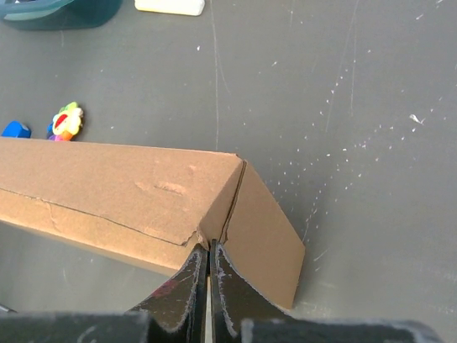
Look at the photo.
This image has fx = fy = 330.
> Lateral shift needed to align the end effector with the thicker cardboard box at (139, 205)?
Just about 3.2 cm left.
> Forward gap along the approach axis between gripper tips and the thicker cardboard box?
Estimated 1.6 cm.
